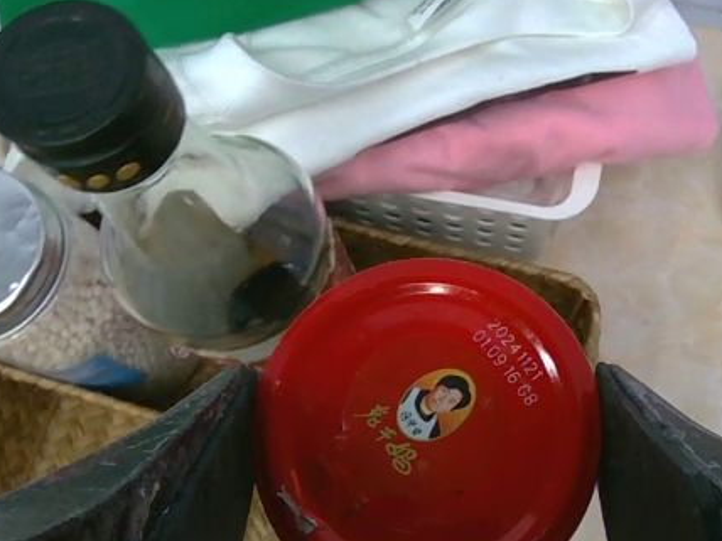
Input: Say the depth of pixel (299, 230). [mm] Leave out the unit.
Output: 209
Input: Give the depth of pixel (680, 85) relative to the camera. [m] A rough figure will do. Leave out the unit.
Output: 0.30
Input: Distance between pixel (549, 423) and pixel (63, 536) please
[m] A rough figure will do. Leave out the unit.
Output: 0.08
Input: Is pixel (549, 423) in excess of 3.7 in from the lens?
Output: Yep
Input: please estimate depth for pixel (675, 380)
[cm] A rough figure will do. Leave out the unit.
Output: 35
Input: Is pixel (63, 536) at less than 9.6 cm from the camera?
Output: Yep
